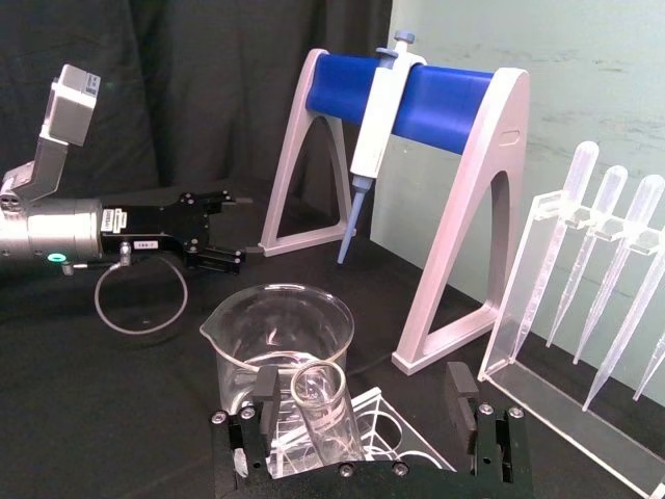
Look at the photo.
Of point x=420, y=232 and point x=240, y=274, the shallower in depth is point x=240, y=274.
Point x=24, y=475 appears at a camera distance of 285mm.
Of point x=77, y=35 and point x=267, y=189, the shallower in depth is point x=77, y=35.
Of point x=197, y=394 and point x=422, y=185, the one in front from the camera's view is point x=197, y=394.
